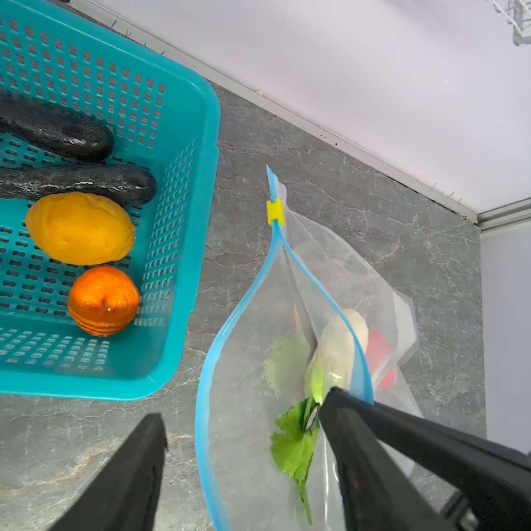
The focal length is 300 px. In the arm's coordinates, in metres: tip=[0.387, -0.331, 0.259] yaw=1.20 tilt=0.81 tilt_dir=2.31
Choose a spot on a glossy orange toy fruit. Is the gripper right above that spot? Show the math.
Glossy orange toy fruit: at (104, 301)
Where the gripper would land: (161, 382)
Gap right in the picture ≈ -0.041 m
Gap up in the picture ≈ 0.059 m
Picture right, in the arm's axes = (cos(yaw), sin(yaw)) = (cos(1.20), sin(1.20)) = (0.362, 0.932)
Picture up, in the arm's axes = (-sin(yaw), cos(yaw)) = (-0.932, 0.362)
Move = gap right × picture right + gap up × picture up = -0.041 × (0.362, 0.932) + 0.059 × (-0.932, 0.362) = (-0.070, -0.017) m
New position = tip + move = (0.387, -0.331) + (-0.070, -0.017) = (0.317, -0.348) m
Length of the move = √((-0.070)² + (-0.017)²) = 0.072 m
Lined up (within 0.02 m)? 0.072 ≥ 0.02, so no
